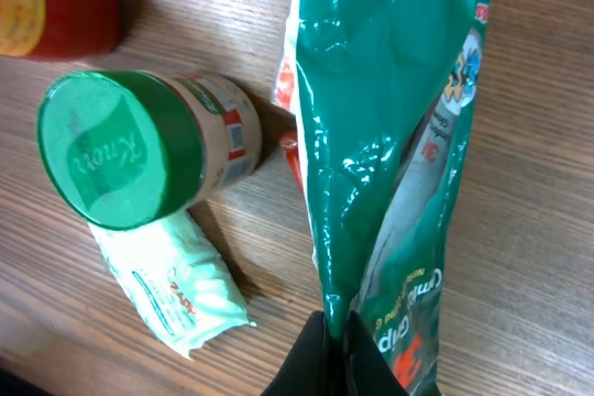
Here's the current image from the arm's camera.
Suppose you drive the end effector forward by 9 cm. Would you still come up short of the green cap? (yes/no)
no

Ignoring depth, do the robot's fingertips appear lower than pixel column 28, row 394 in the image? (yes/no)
no

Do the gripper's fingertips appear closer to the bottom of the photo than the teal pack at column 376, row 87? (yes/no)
yes

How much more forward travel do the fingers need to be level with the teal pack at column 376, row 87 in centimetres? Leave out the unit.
1.3

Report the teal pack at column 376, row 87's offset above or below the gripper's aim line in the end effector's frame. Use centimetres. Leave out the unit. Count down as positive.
-6.0

